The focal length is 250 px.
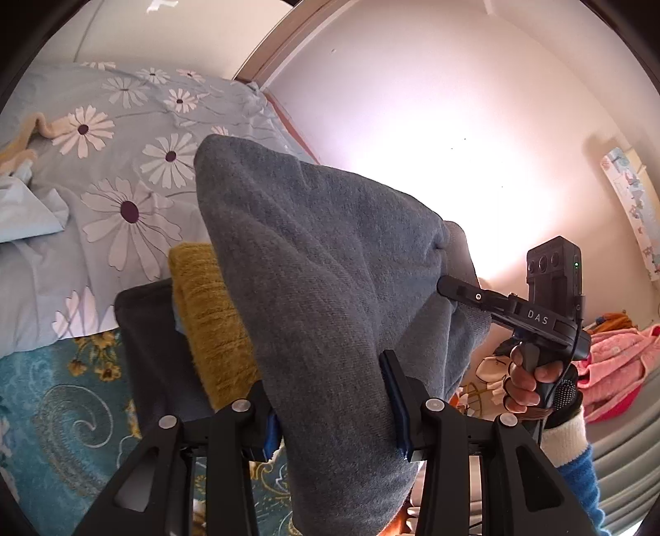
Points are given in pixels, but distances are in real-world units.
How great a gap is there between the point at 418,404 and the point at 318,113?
264.5cm

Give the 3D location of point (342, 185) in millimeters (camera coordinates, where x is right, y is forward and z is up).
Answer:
(5, 135, 58)

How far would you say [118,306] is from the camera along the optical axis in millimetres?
226

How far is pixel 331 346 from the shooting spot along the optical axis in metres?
0.086

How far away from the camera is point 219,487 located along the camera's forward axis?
4.3 centimetres

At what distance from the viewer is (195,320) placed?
0.203 m

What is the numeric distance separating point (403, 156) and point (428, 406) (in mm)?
1987

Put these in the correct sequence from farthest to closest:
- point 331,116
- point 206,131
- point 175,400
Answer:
point 331,116 → point 206,131 → point 175,400

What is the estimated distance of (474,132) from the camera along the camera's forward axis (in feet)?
4.440

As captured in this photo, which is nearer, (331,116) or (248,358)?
(248,358)

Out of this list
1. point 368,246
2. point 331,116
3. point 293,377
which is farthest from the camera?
point 331,116

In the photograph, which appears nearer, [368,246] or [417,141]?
[368,246]

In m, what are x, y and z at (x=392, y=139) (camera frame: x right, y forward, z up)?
(0.463, 1.698, 1.165)

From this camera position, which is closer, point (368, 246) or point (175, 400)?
point (368, 246)

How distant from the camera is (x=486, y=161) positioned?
1382 millimetres

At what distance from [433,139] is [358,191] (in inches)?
73.94

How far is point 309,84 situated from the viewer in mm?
2026

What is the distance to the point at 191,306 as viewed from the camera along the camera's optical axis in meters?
0.206

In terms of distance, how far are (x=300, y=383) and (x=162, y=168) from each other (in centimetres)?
58.7

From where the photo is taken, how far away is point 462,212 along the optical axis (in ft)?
5.200

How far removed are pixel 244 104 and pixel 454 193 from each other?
1.462m

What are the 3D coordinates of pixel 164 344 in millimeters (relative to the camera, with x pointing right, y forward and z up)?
(-186, 228, -63)

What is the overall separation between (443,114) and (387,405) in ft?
6.715
